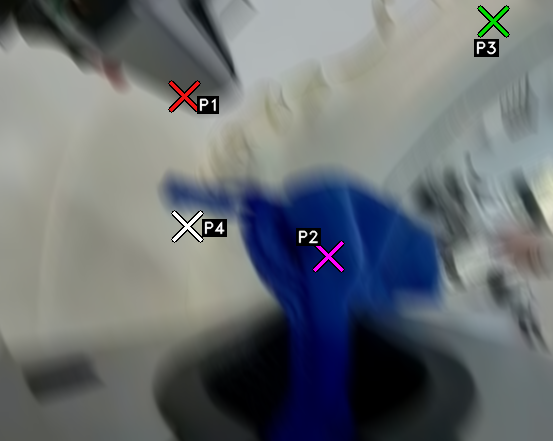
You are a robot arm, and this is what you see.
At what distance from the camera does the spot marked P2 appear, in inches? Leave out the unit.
3
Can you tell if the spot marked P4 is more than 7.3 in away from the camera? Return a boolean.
True
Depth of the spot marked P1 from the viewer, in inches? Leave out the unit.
4
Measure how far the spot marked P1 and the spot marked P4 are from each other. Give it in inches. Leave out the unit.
8
